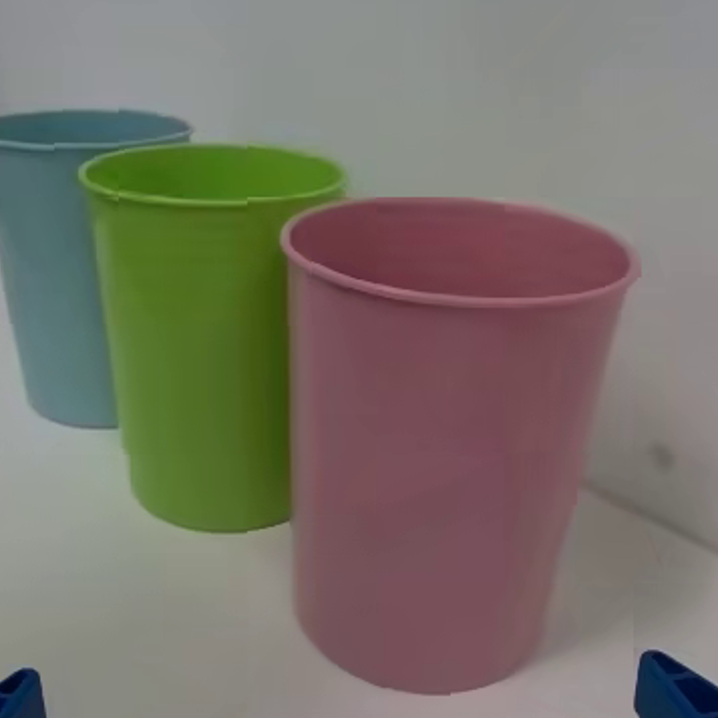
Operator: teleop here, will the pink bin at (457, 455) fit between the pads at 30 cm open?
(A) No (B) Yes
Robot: B
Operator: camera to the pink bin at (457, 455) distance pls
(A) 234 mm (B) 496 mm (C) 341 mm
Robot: C
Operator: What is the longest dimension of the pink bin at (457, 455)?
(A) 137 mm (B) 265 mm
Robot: B
